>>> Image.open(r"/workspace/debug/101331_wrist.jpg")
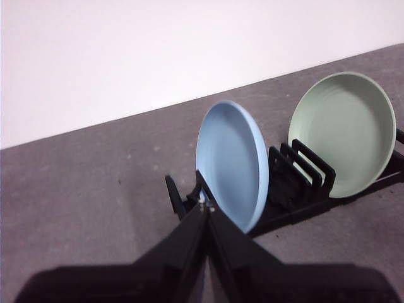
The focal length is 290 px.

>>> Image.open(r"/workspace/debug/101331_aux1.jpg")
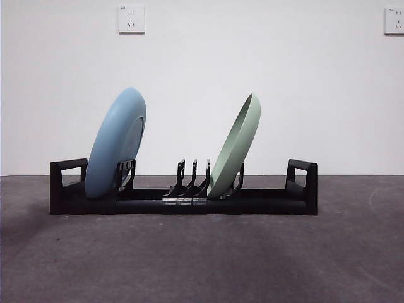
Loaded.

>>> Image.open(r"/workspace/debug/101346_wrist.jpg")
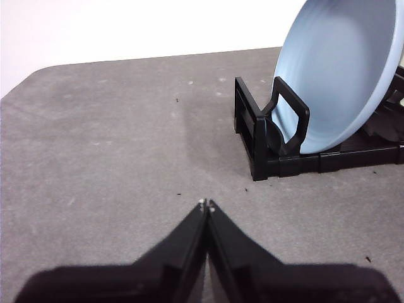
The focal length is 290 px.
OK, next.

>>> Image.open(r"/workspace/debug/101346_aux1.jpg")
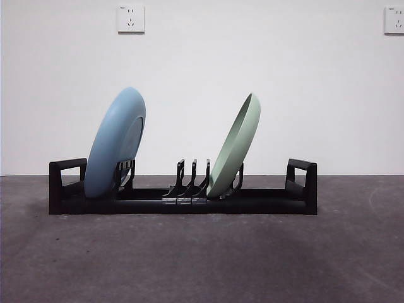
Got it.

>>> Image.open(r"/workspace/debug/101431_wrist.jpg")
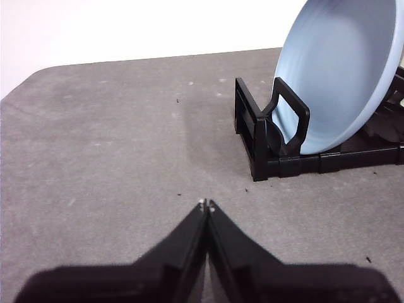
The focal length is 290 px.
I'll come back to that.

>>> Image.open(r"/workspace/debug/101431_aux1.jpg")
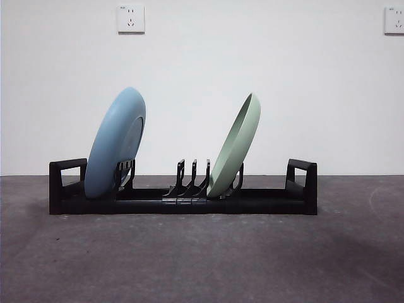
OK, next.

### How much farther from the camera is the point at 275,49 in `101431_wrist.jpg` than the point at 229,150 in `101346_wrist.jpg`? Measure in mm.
360 mm

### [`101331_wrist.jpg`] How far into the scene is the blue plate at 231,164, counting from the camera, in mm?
442 mm

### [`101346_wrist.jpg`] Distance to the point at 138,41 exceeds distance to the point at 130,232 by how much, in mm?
451 mm

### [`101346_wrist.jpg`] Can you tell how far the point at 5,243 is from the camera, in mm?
266 mm

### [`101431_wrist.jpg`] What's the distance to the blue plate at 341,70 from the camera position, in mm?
316 mm

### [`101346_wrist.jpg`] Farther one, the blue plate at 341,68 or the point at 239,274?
the blue plate at 341,68

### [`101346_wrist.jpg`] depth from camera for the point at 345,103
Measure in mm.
298 mm

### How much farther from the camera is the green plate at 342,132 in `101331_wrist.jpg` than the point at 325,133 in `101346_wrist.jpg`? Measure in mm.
166 mm

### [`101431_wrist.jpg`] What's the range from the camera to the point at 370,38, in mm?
280 mm

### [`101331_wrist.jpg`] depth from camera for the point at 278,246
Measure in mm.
424 mm

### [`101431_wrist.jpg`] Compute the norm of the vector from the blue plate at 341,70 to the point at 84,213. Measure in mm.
312 mm

